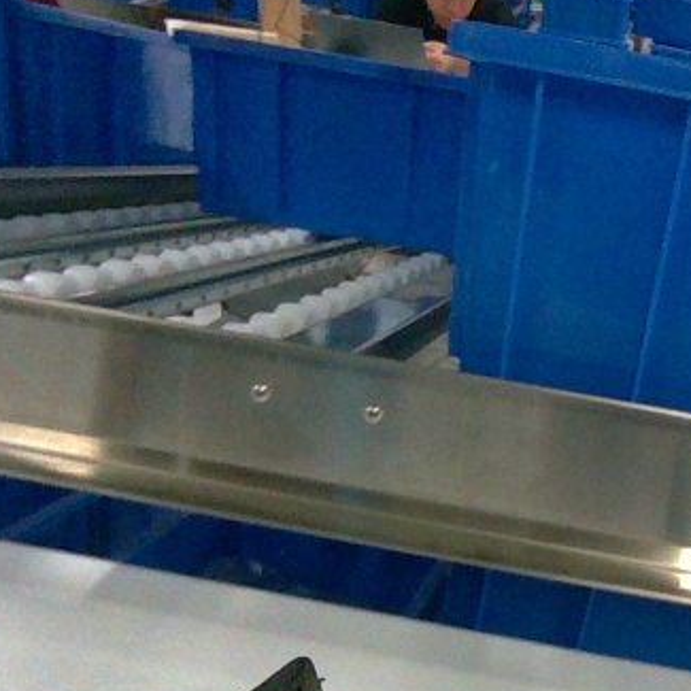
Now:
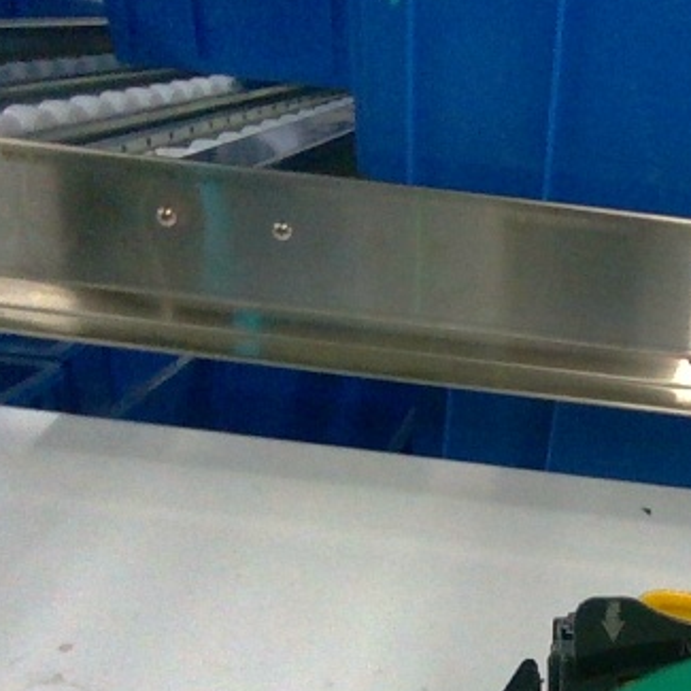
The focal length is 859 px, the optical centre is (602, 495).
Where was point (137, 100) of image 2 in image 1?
[220, 255]
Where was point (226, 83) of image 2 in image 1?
[301, 237]
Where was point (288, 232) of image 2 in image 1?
[379, 412]
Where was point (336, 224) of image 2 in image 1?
[429, 408]
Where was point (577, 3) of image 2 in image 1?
[685, 219]
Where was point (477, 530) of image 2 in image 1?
out of view
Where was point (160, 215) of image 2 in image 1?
[254, 388]
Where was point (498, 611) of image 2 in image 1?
out of view
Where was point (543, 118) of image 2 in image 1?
[641, 319]
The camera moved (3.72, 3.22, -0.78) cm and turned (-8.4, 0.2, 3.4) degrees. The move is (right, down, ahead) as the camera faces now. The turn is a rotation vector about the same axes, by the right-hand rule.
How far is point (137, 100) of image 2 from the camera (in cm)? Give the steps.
Match in image 1: (220, 255)
Lens distortion: small
Corrected for the turn = (220, 255) rotated by (8.4, -0.2, -3.4) degrees = (178, 137)
Parallax in x = 178 - 137 = 41 px
Pixels from centre = 178 - 602 = -424 px
Depth = (focal length × move right - pixels from centre × move ahead) / parallax = (859 × 3.72 - (-424) × (-0.78)) / 41 = (3195.48 - 330.72) / 41 = 2864.76 / 41 = 69.9 cm
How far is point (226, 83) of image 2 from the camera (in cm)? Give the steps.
Match in image 1: (301, 237)
Lens distortion: small
Corrected for the turn = (301, 237) rotated by (8.4, -0.2, -3.4) degrees = (261, 112)
Parallax in x = 261 - 226 = 35 px
Pixels from centre = 261 - 602 = -341 px
Depth = (focal length × move right - pixels from centre × move ahead) / parallax = (859 × 3.72 - (-341) × (-0.78)) / 35 = (3195.48 - 265.98) / 35 = 2929.5 / 35 = 83.7 cm
